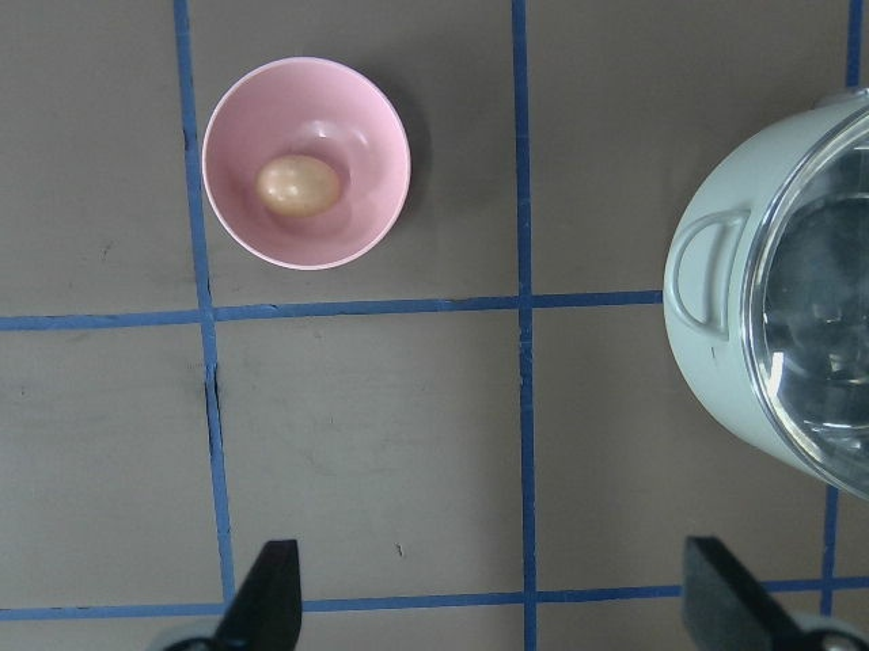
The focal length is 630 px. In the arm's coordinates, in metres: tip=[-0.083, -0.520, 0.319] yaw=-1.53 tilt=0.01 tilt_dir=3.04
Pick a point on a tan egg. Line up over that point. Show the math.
Tan egg: at (296, 186)
Spot straight below the gripper: (455, 352)
Error right in the image ≈ -0.108 m
Error up in the image ≈ 0.123 m
Image right, in the arm's axes = (cos(yaw), sin(yaw)) = (cos(-1.53), sin(-1.53)) = (0.041, -0.999)
Image up, in the arm's axes = (-sin(yaw), cos(yaw)) = (0.999, 0.041)
Move = error right * image right + error up * image up = -0.108 * (0.041, -0.999) + 0.123 * (0.999, 0.041) = (0.118, 0.113) m
Target = tip + move = (-0.083, -0.520) + (0.118, 0.113) = (0.035, -0.407) m
Length of the move = sqrt(0.118^2 + 0.113^2) = 0.163 m
Lined up before the move (within 0.02 m)? 0.163 >= 0.02, so no
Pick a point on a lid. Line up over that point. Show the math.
Lid: at (807, 278)
Spot straight below the gripper: (455, 352)
Error right in the image ≈ 0.239 m
Error up in the image ≈ 0.055 m
Image right, in the arm's axes = (cos(yaw), sin(yaw)) = (cos(-1.53), sin(-1.53)) = (0.041, -0.999)
Image up, in the arm's axes = (-sin(yaw), cos(yaw)) = (0.999, 0.041)
Move = error right * image right + error up * image up = 0.239 * (0.041, -0.999) + 0.055 * (0.999, 0.041) = (0.065, -0.237) m
Target = tip + move = (-0.083, -0.520) + (0.065, -0.237) = (-0.018, -0.757) m
Length of the move = sqrt(0.065^2 + (-0.237)^2) = 0.246 m
Lined up before the move (within 0.02 m)? 0.246 >= 0.02, so no
